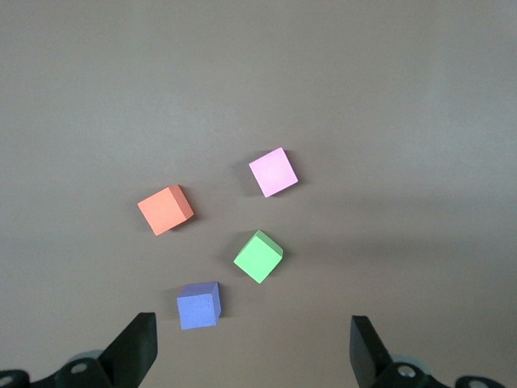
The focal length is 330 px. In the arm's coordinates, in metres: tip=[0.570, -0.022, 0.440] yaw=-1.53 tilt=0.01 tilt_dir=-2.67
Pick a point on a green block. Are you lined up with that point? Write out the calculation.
Green block: pixel (261, 254)
Spot straight below the gripper: (268, 218)
Offset right in the image ≈ -0.012 m
Offset up in the image ≈ -0.056 m
Image right, in the arm's axes = (cos(yaw), sin(yaw)) = (cos(-1.53), sin(-1.53)) = (0.041, -0.999)
Image up, in the arm's axes = (-sin(yaw), cos(yaw)) = (0.999, 0.041)
Move = offset right × image right + offset up × image up = -0.012 × (0.041, -0.999) + (-0.056) × (0.999, 0.041) = (-0.056, 0.010) m
Target = tip + move = (0.570, -0.022) + (-0.056, 0.010) = (0.514, -0.012) m
Length of the move = √((-0.056)² + 0.010²) = 0.057 m
Lined up (within 0.02 m)? 0.057 ≥ 0.02, so no
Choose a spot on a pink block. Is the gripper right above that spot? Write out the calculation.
Pink block: pixel (273, 170)
Spot straight below the gripper: (268, 218)
Offset right in the image ≈ 0.011 m
Offset up in the image ≈ 0.086 m
Image right, in the arm's axes = (cos(yaw), sin(yaw)) = (cos(-1.53), sin(-1.53)) = (0.041, -0.999)
Image up, in the arm's axes = (-sin(yaw), cos(yaw)) = (0.999, 0.041)
Move = offset right × image right + offset up × image up = 0.011 × (0.041, -0.999) + 0.086 × (0.999, 0.041) = (0.086, -0.007) m
Target = tip + move = (0.570, -0.022) + (0.086, -0.007) = (0.656, -0.029) m
Length of the move = √(0.086² + (-0.007)²) = 0.086 m
Lined up (within 0.02 m)? 0.086 ≥ 0.02, so no
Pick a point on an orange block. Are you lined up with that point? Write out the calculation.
Orange block: pixel (167, 208)
Spot straight below the gripper: (268, 218)
Offset right in the image ≈ -0.167 m
Offset up in the image ≈ 0.027 m
Image right, in the arm's axes = (cos(yaw), sin(yaw)) = (cos(-1.53), sin(-1.53)) = (0.041, -0.999)
Image up, in the arm's axes = (-sin(yaw), cos(yaw)) = (0.999, 0.041)
Move = offset right × image right + offset up × image up = -0.167 × (0.041, -0.999) + 0.027 × (0.999, 0.041) = (0.020, 0.168) m
Target = tip + move = (0.570, -0.022) + (0.020, 0.168) = (0.590, 0.146) m
Length of the move = √(0.020² + 0.168²) = 0.169 m
Lined up (within 0.02 m)? 0.169 ≥ 0.02, so no
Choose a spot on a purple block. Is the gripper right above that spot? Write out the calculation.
Purple block: pixel (199, 305)
Spot straight below the gripper: (268, 218)
Offset right in the image ≈ -0.123 m
Offset up in the image ≈ -0.144 m
Image right, in the arm's axes = (cos(yaw), sin(yaw)) = (cos(-1.53), sin(-1.53)) = (0.041, -0.999)
Image up, in the arm's axes = (-sin(yaw), cos(yaw)) = (0.999, 0.041)
Move = offset right × image right + offset up × image up = -0.123 × (0.041, -0.999) + (-0.144) × (0.999, 0.041) = (-0.149, 0.117) m
Target = tip + move = (0.570, -0.022) + (-0.149, 0.117) = (0.421, 0.095) m
Length of the move = √((-0.149)² + 0.117²) = 0.189 m
Lined up (within 0.02 m)? 0.189 ≥ 0.02, so no
